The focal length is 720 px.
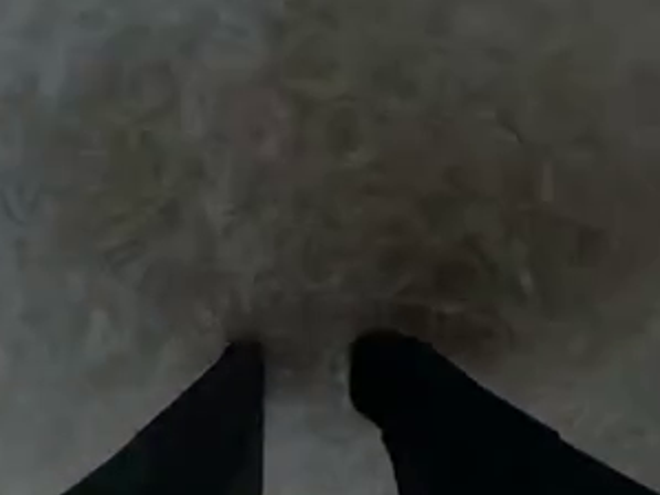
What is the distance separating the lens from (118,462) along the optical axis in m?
0.06

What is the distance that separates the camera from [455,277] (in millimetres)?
102

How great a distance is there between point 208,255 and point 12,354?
0.03 meters

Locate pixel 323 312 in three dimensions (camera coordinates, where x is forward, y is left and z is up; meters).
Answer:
(0.102, 0.001, -0.009)

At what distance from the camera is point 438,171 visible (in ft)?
0.32

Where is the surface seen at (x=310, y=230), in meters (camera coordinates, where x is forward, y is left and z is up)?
(0.098, 0.003, 0.002)

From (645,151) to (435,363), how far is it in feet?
0.13

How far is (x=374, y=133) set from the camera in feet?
0.31

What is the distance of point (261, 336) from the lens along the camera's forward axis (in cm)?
10.2

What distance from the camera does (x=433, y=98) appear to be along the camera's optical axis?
0.09m

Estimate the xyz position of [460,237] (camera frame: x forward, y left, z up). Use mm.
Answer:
(101, -18, 1)

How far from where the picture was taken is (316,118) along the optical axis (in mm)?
93

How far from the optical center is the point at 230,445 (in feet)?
0.23

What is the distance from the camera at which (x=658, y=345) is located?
0.11 metres

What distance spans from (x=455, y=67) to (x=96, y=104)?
0.152 ft

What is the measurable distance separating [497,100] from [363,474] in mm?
59

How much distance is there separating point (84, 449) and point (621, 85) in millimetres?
91
